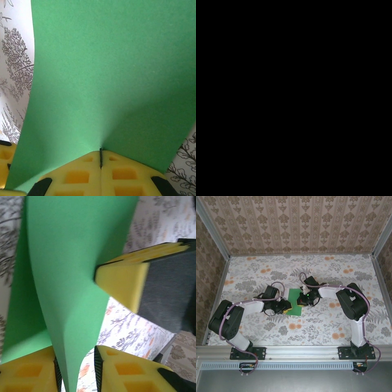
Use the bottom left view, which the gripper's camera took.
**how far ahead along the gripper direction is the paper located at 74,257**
0.035 meters

